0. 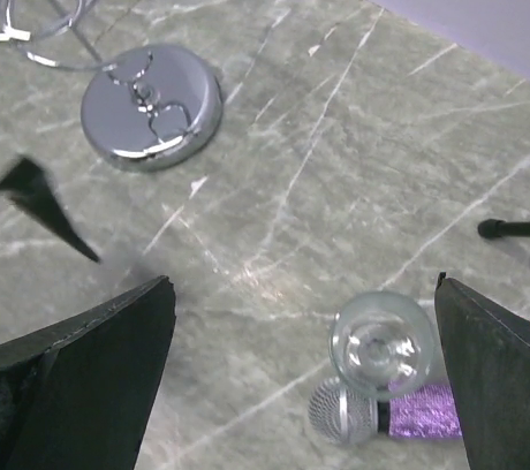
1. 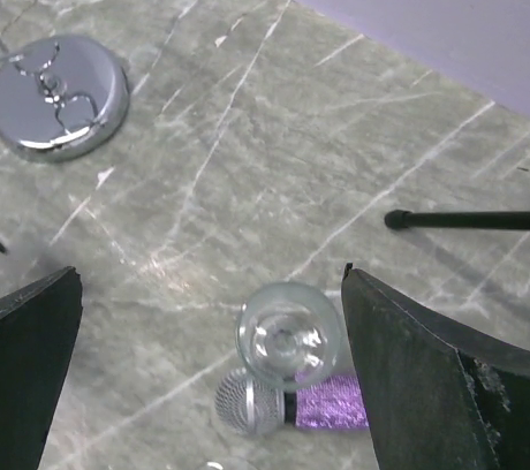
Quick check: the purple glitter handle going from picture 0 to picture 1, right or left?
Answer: Left
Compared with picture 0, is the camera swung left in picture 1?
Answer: No
